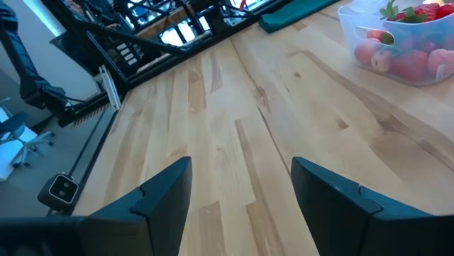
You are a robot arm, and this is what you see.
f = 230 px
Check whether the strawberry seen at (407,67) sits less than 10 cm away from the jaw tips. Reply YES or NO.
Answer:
NO
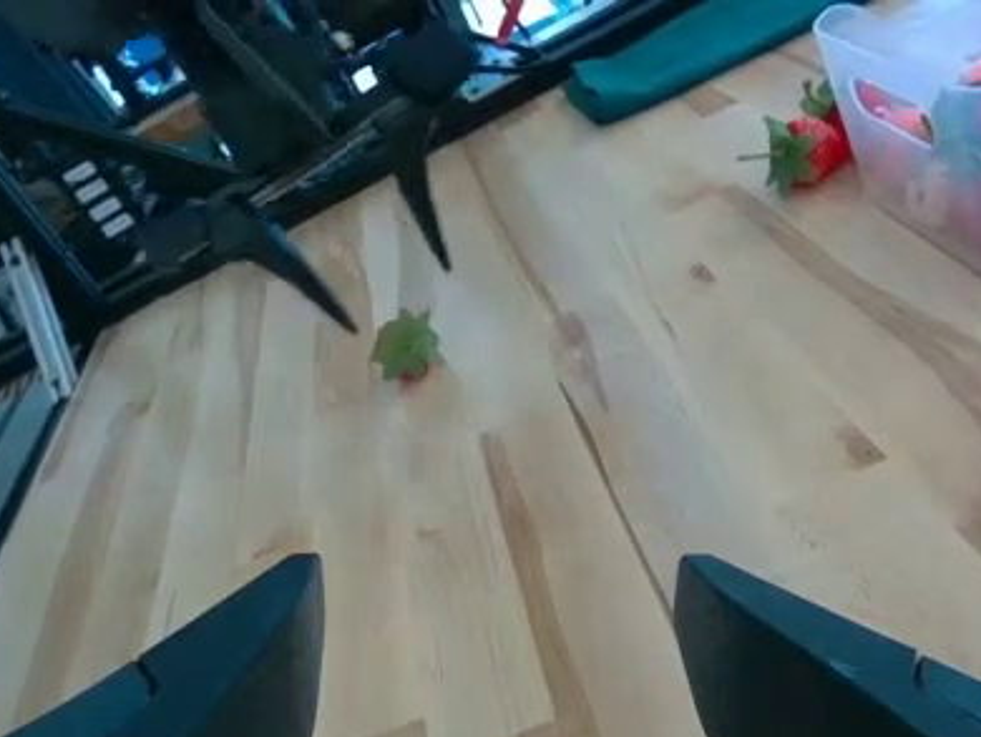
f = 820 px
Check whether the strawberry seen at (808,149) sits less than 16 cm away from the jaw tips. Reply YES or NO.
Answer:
NO
